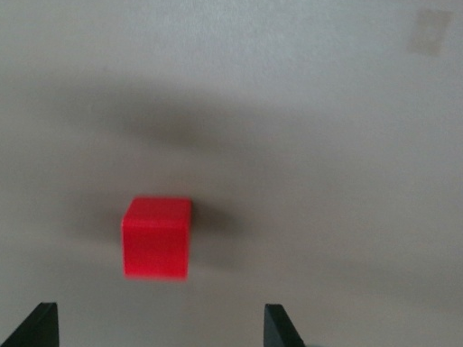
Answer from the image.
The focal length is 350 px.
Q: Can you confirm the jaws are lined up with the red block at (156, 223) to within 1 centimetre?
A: No
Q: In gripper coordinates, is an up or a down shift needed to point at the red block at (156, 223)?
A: Up
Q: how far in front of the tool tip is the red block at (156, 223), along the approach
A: 8.5 centimetres
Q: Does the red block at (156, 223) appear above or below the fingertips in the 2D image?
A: Above
